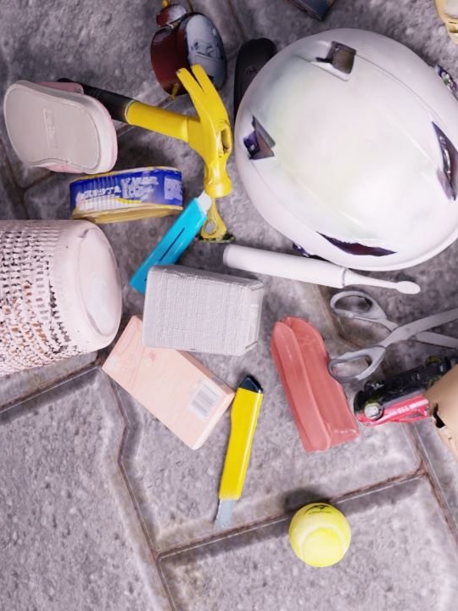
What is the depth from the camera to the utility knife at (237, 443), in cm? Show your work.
Opposite edges: (252, 375), (219, 531)
Physical span parallel to the image plane ~ 18.4 cm
Span in the image = sqrt((252 - 219)**2 + (531 - 375)**2) = 159 px
Focal length ~ 780 px
Distance from the camera = focal length * physical span / span in the image = 780 * 18.4 / 159 = 90.3 cm
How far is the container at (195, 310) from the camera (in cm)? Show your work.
Opposite edges: (142, 311), (262, 311)
Physical span parallel to the image plane ~ 13.2 cm
Span in the image = 262 - 142 = 120 px
Distance from the camera = focal length * physical span / span in the image = 780 * 13.2 / 120 = 85.8 cm
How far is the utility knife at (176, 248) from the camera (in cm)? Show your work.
Opposite edges: (210, 197), (137, 290)
Physical span parallel to the image plane ~ 13.8 cm
Span in the image = sqrt((210 - 137)**2 + (290 - 197)**2) = 118 px
Distance from the camera = focal length * physical span / span in the image = 780 * 13.8 / 118 = 91.2 cm
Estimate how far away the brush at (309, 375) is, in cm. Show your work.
Opposite edges: (285, 317), (335, 446)
Physical span parallel to the image plane ~ 14.7 cm
Span in the image = sqrt((335 - 285)**2 + (446 - 317)**2) = 138 px
Distance from the camera = focal length * physical span / span in the image = 780 * 14.7 / 138 = 83.1 cm
